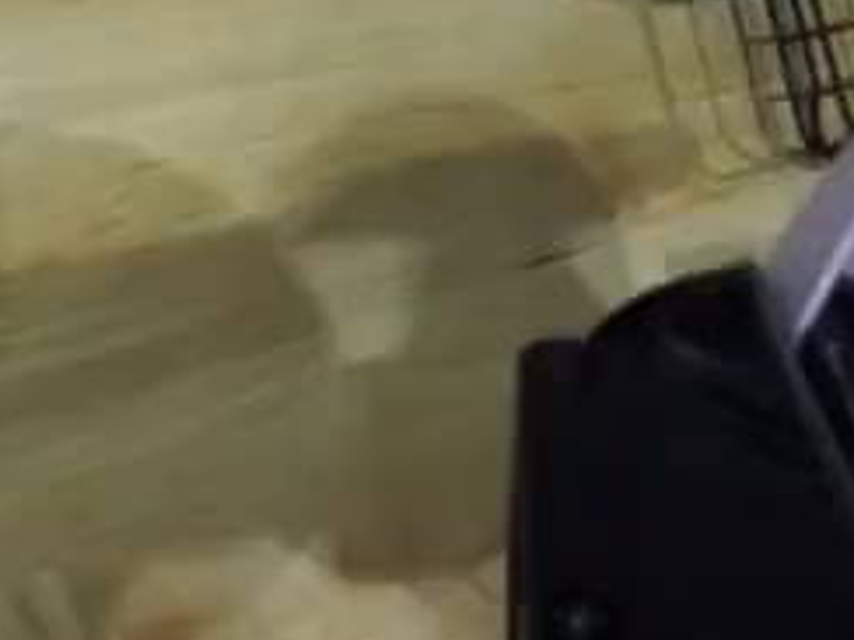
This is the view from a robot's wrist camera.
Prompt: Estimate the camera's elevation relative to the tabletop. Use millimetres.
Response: 427

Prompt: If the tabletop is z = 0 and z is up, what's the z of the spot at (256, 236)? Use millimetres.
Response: 0

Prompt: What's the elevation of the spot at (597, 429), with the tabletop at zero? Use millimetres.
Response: 325

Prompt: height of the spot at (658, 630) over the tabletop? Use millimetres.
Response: 347

